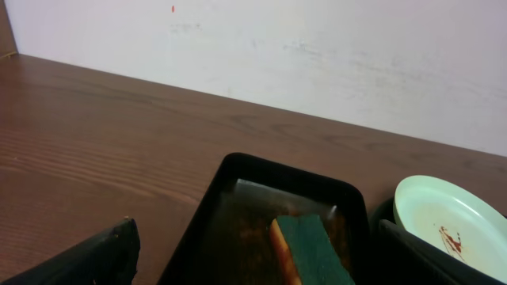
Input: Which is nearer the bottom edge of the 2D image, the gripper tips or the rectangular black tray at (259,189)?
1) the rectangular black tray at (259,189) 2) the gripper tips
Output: 2
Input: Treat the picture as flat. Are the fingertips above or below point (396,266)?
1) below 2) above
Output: 2
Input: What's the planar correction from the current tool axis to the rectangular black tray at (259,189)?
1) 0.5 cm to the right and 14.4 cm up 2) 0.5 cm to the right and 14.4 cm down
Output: 2
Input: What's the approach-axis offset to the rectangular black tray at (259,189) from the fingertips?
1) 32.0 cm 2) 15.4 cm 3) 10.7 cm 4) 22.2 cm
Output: 4
